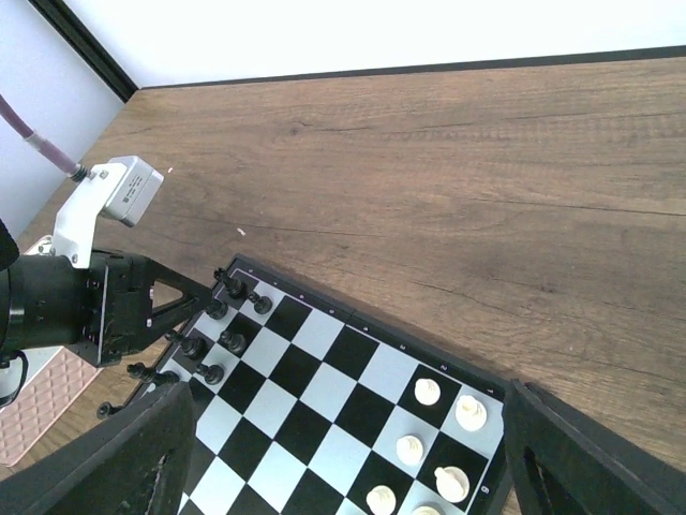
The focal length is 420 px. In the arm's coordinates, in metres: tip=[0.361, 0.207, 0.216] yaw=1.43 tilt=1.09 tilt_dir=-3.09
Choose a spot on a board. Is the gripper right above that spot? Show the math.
Board: at (308, 412)
Going straight down, the gripper lands at: (451, 493)
Error right in the image ~ -0.092 m
Error up in the image ~ 0.054 m
Image right, in the arm's axes = (cos(yaw), sin(yaw)) = (cos(1.43), sin(1.43)) = (0.140, 0.990)
Image up, in the arm's axes = (-sin(yaw), cos(yaw)) = (-0.990, 0.140)
Move = error right * image right + error up * image up = -0.092 * (0.140, 0.990) + 0.054 * (-0.990, 0.140) = (-0.066, -0.084) m
Goal = tip + move = (0.361, 0.207) + (-0.066, -0.084) = (0.295, 0.123) m
Distance to move = sqrt((-0.066)**2 + (-0.084)**2) = 0.107 m
Lined up (within 0.02 m)? 0.107 >= 0.02, so no
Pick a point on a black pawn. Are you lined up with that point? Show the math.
Black pawn: at (261, 300)
Going straight down, the gripper lands at: (451, 493)
Error right in the image ~ -0.136 m
Error up in the image ~ 0.144 m
Image right, in the arm's axes = (cos(yaw), sin(yaw)) = (cos(1.43), sin(1.43)) = (0.140, 0.990)
Image up, in the arm's axes = (-sin(yaw), cos(yaw)) = (-0.990, 0.140)
Move = error right * image right + error up * image up = -0.136 * (0.140, 0.990) + 0.144 * (-0.990, 0.140) = (-0.162, -0.114) m
Goal = tip + move = (0.361, 0.207) + (-0.162, -0.114) = (0.199, 0.093) m
Distance to move = sqrt((-0.162)**2 + (-0.114)**2) = 0.198 m
Lined up (within 0.02 m)? 0.198 >= 0.02, so no
